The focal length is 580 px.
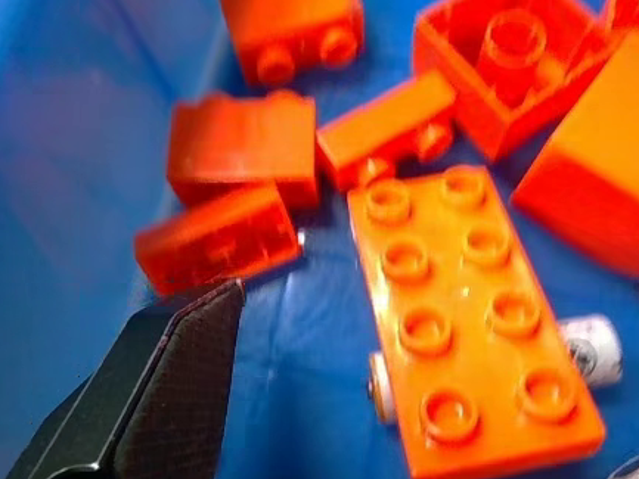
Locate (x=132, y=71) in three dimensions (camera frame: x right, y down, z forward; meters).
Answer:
(-0.037, -0.033, 0.119)

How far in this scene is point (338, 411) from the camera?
0.115 metres

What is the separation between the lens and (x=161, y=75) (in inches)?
5.11

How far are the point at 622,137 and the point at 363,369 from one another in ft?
0.222

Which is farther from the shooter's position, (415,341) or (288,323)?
(288,323)

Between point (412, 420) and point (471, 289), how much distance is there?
26 mm

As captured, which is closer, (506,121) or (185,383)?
(185,383)

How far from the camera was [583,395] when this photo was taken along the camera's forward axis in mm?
91

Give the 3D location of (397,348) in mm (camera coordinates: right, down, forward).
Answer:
(14, 19, 99)

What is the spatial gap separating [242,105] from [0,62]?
0.053 m

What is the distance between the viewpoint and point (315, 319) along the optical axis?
123 millimetres

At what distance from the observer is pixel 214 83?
0.484ft

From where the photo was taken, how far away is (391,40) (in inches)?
5.87

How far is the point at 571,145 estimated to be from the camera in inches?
4.18

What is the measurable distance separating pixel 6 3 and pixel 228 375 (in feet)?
0.215

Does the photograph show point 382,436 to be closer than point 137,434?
No

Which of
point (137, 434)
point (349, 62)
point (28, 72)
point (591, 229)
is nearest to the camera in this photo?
point (137, 434)

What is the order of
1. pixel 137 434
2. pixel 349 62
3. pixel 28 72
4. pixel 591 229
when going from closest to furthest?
pixel 137 434, pixel 28 72, pixel 591 229, pixel 349 62

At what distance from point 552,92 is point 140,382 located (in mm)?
101

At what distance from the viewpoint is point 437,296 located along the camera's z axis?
0.104 meters

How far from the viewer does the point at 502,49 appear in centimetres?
13.4

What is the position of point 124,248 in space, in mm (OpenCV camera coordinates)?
(-40, 2, 122)
